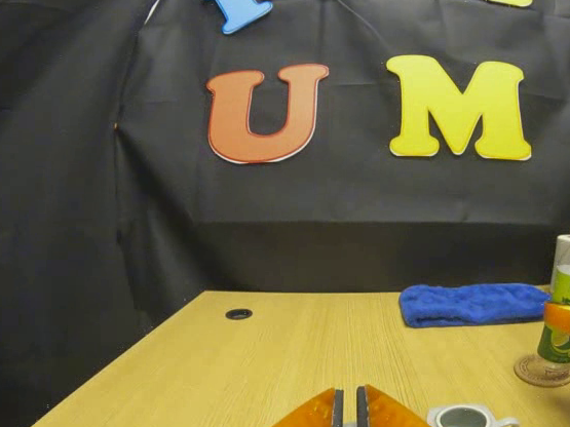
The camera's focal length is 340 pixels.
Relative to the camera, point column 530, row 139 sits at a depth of 57 centimetres.
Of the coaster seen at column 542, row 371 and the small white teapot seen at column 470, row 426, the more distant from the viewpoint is the coaster.
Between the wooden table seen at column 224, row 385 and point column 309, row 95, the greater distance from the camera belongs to point column 309, row 95.
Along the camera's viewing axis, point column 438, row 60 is 64 centimetres out.
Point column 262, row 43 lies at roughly 76 centimetres from the camera.
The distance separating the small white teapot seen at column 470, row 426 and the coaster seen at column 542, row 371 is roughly 20 centimetres.
